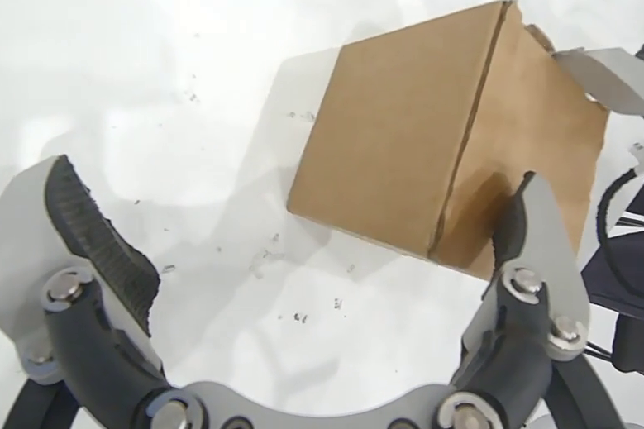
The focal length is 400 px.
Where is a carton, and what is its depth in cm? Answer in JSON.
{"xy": [431, 147], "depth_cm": 11.6}
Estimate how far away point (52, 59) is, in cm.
12.2
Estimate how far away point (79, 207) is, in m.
0.091
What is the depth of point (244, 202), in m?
0.161
